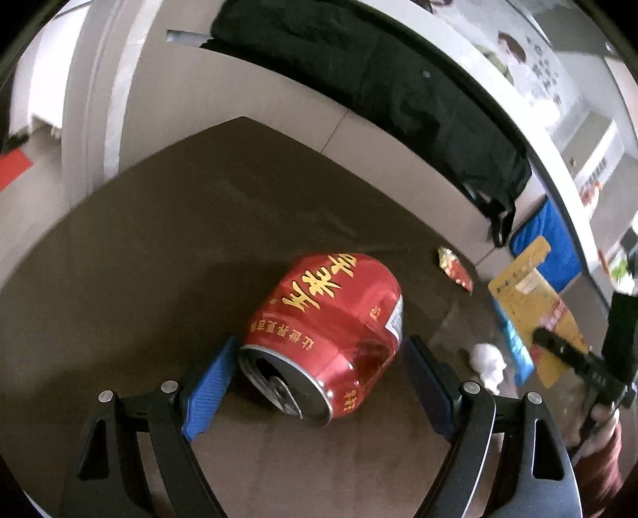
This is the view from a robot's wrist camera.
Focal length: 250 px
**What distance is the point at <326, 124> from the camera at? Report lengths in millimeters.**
About 374 millimeters

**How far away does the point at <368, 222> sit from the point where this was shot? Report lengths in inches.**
About 12.6 inches

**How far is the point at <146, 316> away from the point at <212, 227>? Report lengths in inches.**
About 3.5 inches

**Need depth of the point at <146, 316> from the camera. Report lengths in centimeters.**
About 11.0 centimeters

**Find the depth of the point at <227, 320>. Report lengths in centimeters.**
About 13.8 centimeters

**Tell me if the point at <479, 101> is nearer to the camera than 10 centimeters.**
No

